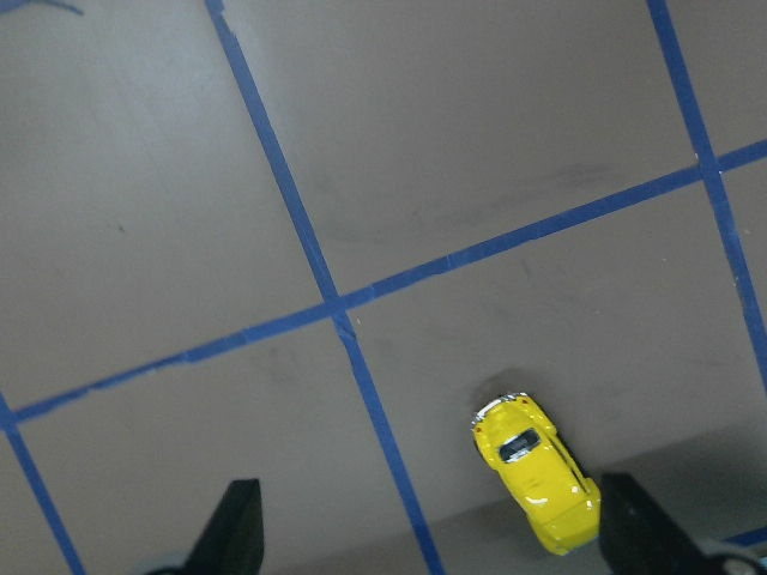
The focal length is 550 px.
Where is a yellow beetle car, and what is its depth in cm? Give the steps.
Pixel: (518, 442)
Edges: (491, 401), (588, 541)
Size in the image = √((588 - 491)² + (541 - 401)²) = 170 px
Physical size ≈ 10.3 cm
Depth = focal length × physical size / size in the image = 550 × 10.3 / 170 = 33.3 cm
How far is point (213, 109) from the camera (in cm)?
34.2
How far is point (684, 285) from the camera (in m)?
0.340
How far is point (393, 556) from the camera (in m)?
0.378
